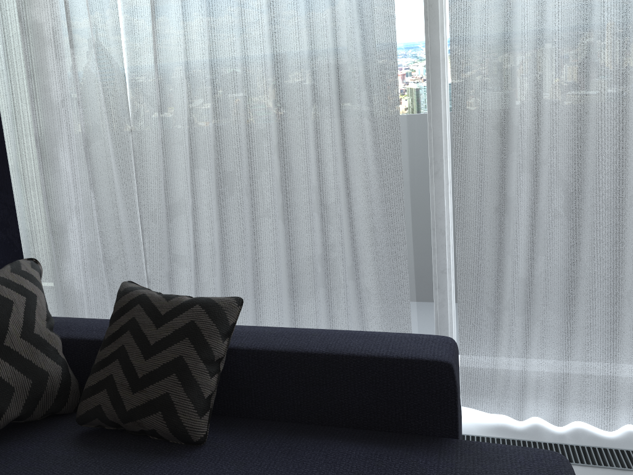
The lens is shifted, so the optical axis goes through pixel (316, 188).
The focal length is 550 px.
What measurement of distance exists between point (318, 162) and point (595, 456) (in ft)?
4.46

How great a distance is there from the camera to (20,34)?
94.0 inches

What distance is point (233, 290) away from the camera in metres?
2.24

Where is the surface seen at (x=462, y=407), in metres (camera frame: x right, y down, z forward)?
(0.56, 0.83, 2.09)

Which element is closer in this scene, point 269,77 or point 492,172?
point 492,172

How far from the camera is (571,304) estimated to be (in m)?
1.82

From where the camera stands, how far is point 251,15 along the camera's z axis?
208cm

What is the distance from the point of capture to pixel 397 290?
6.75 ft

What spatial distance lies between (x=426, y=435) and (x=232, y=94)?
54.5 inches

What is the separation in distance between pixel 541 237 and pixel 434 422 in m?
0.78

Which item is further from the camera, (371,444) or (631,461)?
(631,461)

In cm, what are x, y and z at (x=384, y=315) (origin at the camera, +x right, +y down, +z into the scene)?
(26, 49, 210)

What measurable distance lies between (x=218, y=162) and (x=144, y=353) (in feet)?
2.86

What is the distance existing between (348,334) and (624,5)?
1304 millimetres

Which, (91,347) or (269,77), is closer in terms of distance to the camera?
(91,347)

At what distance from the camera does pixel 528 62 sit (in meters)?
1.80

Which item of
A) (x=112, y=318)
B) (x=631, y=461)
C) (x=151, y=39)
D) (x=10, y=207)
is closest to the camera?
(x=112, y=318)

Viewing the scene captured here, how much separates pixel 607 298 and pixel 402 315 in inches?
27.6

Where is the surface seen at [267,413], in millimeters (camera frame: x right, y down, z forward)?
(-136, 631, 1535)

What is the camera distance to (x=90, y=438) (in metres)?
1.45

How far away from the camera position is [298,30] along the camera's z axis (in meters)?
2.06

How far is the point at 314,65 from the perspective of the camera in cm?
201

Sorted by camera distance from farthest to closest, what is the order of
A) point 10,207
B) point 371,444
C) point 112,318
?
point 10,207, point 112,318, point 371,444
